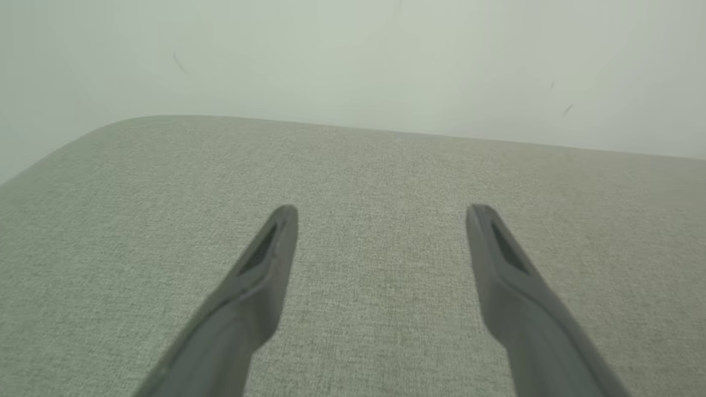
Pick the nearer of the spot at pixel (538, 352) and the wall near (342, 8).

spot at pixel (538, 352)

